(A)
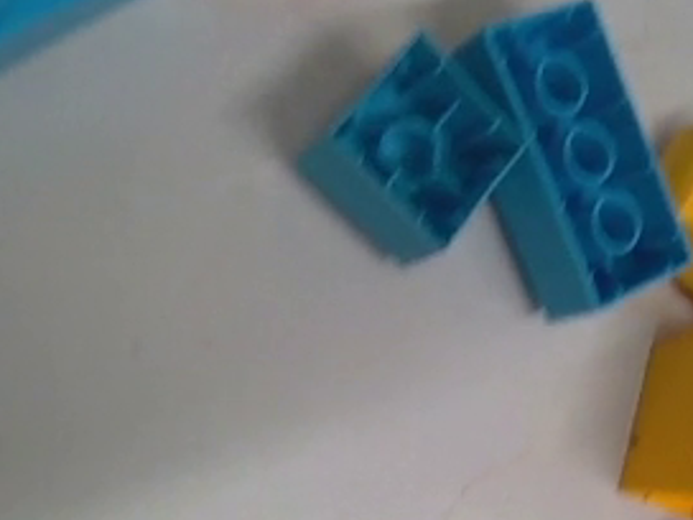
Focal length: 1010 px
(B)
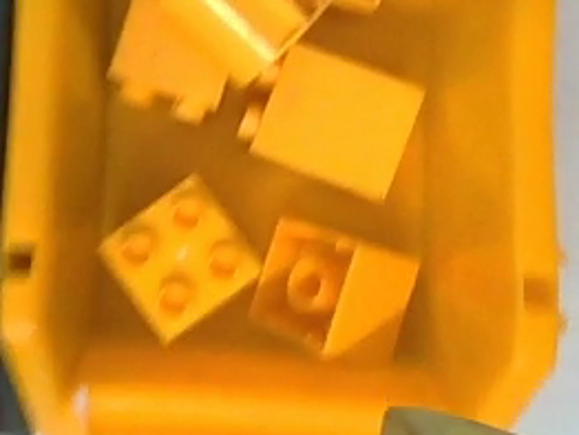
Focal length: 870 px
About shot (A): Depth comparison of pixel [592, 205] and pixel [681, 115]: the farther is pixel [681, 115].
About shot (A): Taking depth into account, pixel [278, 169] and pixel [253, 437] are 5.5 centimetres apart.
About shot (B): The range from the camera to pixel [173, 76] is 23.4 centimetres.
